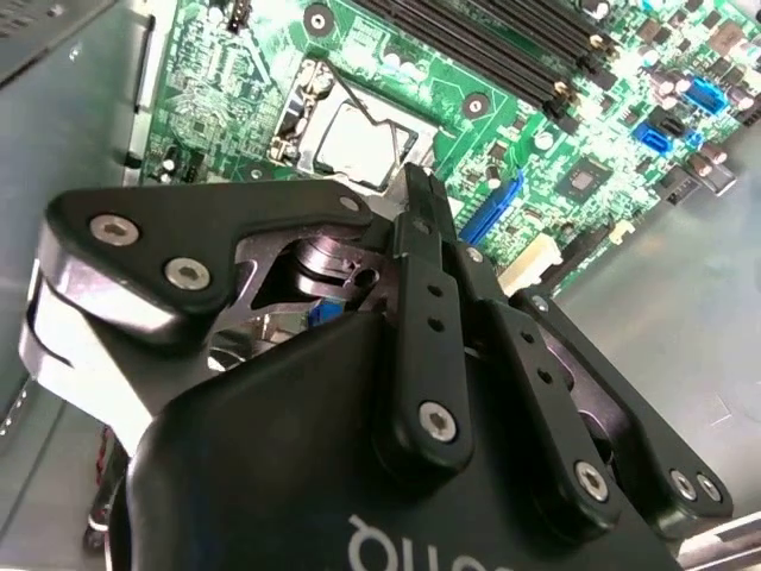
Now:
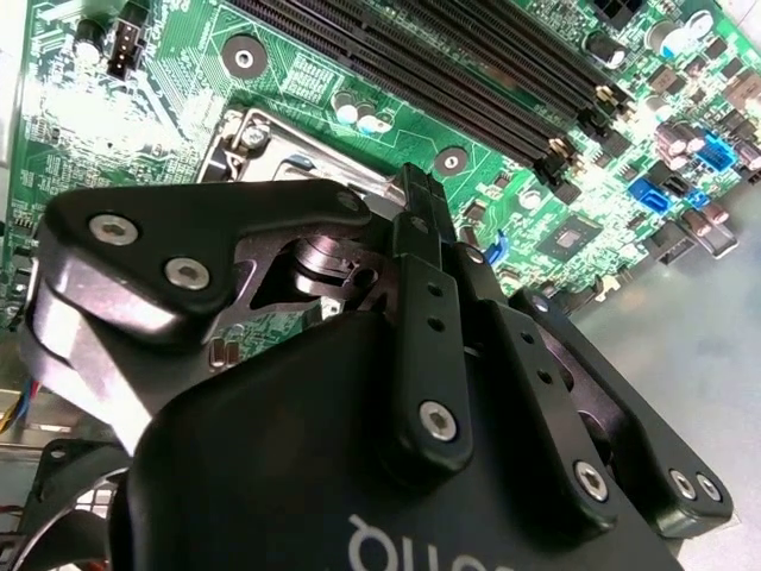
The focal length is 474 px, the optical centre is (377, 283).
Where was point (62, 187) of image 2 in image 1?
[185, 123]
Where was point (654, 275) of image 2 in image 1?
[668, 221]
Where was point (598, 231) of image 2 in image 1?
[609, 174]
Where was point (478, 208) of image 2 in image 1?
[500, 148]
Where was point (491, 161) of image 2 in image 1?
[509, 105]
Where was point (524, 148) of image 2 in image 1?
[534, 91]
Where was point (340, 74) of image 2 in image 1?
[387, 32]
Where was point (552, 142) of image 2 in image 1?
[557, 85]
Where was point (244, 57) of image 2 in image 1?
[318, 20]
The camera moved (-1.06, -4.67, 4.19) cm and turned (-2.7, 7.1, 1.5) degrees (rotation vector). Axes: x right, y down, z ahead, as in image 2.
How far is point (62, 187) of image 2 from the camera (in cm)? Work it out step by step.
Match in image 1: (185, 123)
Lens distortion: small
With the camera's turn undone = (185, 123) rotated by (2.7, -7.1, -1.5) degrees = (103, 93)
Disparity in y = 93 - 187 = -94 px
Pixels from centre = 93 - 283 = -190 px
Depth = (focal length · move down - pixels from centre · move ahead) / disparity = (474 · (-4.67) - (-190) · 4.19) / (-94) = (-2213.58 - (-796.1)) / (-94) = -1417.48 / (-94) = 15.1 cm
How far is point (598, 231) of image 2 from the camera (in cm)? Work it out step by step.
Match in image 1: (609, 174)
Lens distortion: small
With the camera's turn undone = (609, 174) rotated by (2.7, -7.1, -1.5) degrees = (539, 151)
Disparity in y = 151 - 231 = -80 px
Pixels from centre = 151 - 283 = -132 px
Depth = (focal length · move down - pixels from centre · move ahead) / disparity = (474 · (-4.67) - (-132) · 4.19) / (-80) = (-2213.58 - (-553.08)) / (-80) = -1660.5 / (-80) = 20.8 cm
